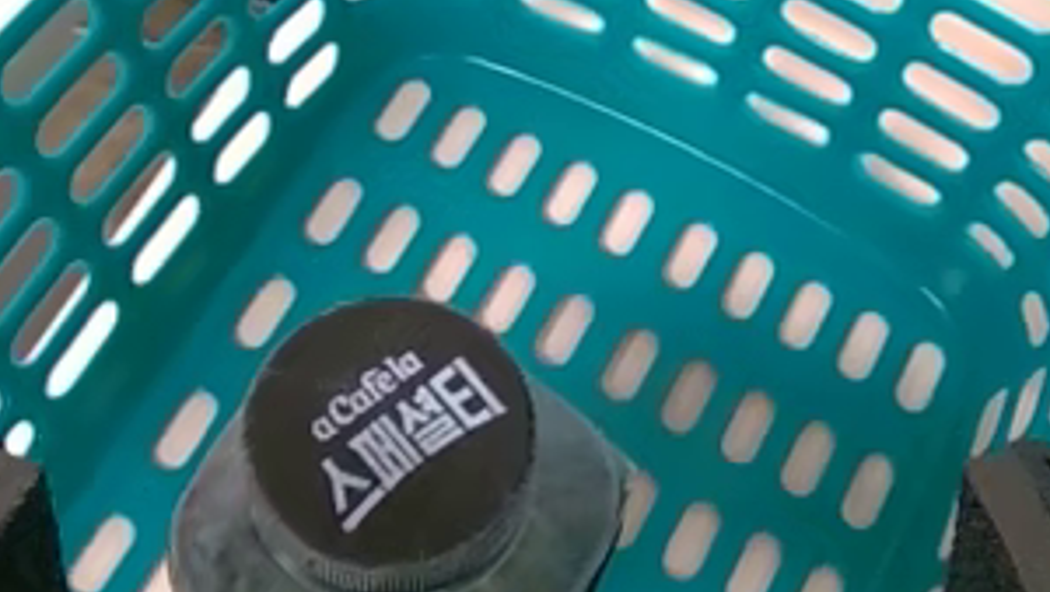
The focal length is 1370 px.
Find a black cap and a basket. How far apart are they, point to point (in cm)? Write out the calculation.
Black cap: pixel (383, 422), depth ≈ 18.1 cm
Basket: pixel (915, 26), depth ≈ 31.9 cm
Offset in the image plane ≈ 13.4 cm
Depth offset = 31.9 − 18.1 = 13.8 cm
Total distance = √(offset in the image plane² + depth offset²) = √(13.4² + 13.8²) = 19.2 cm
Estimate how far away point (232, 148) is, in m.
0.339
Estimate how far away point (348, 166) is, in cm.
37.6
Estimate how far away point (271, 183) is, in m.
0.361
